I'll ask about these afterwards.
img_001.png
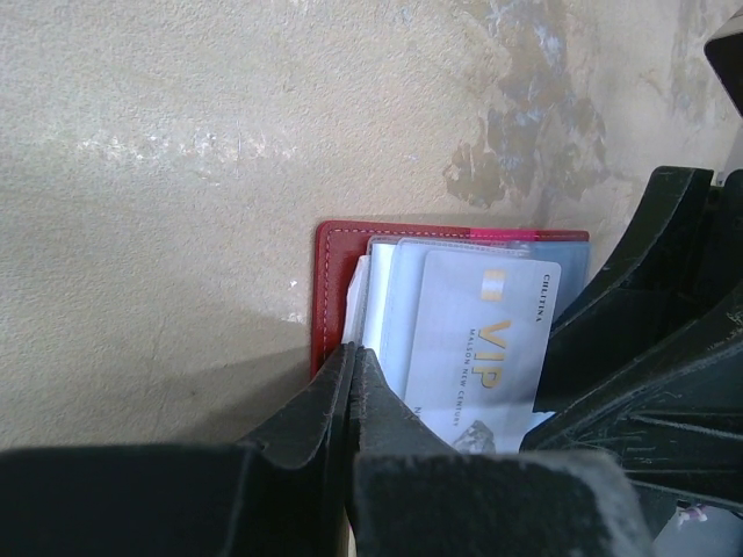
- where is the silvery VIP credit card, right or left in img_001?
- Right.
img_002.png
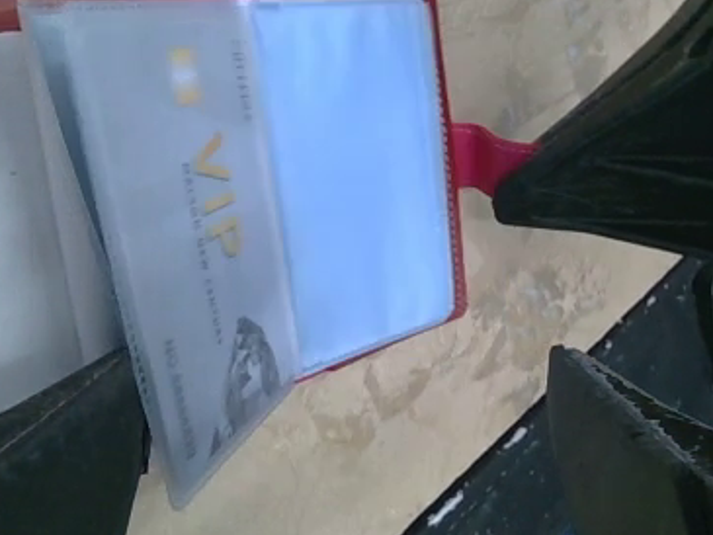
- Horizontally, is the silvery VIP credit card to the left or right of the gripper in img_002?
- Left.
